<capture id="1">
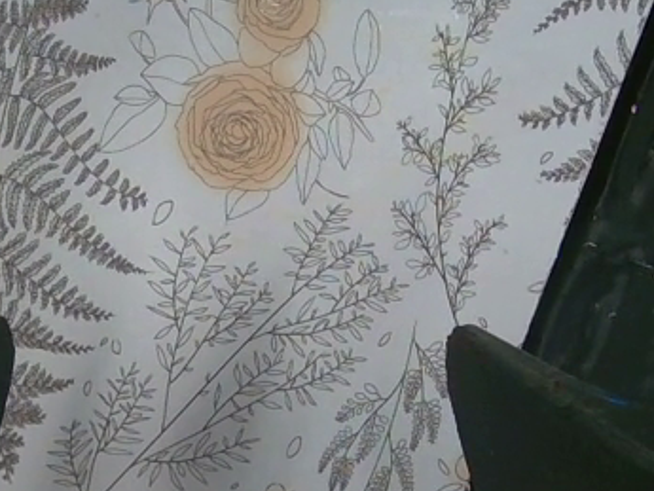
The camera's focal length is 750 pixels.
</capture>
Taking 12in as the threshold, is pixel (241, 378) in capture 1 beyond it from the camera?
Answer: No.
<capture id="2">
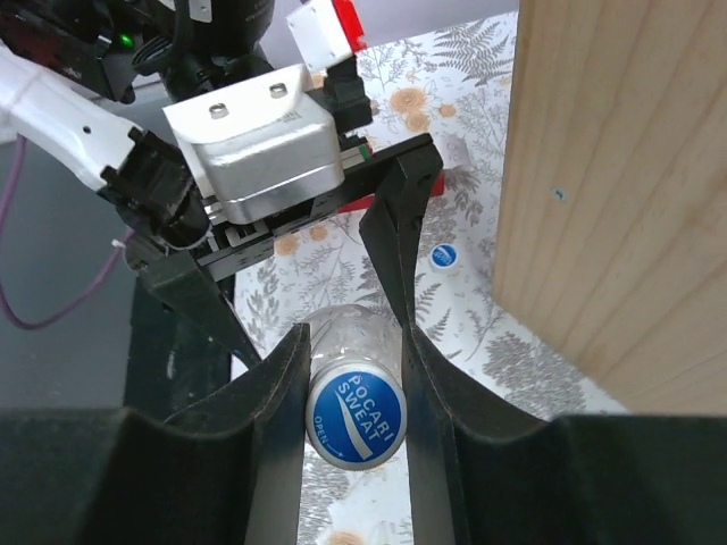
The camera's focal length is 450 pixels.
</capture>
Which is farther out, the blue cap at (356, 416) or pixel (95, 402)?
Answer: pixel (95, 402)
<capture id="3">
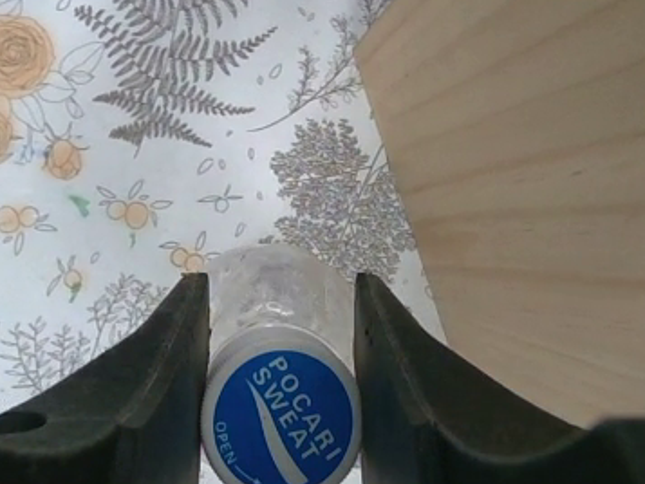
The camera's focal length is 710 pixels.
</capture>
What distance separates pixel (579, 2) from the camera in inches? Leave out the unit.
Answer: 6.6
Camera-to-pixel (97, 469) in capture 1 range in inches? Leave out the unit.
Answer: 9.4
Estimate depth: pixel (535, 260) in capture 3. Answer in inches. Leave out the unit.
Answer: 9.4
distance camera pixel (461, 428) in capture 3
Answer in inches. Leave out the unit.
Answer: 2.9
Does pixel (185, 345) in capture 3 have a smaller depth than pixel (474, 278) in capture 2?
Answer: Yes.
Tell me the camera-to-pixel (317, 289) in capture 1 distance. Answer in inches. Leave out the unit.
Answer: 9.7
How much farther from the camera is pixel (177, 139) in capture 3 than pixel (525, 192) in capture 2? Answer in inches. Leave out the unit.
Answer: 3.5
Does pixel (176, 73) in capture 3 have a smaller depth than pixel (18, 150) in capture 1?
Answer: No.
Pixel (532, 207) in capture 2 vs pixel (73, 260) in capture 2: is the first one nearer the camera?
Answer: Yes.
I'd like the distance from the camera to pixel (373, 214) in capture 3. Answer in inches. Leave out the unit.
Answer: 14.3
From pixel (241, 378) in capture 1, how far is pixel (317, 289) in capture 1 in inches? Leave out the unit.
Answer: 1.5
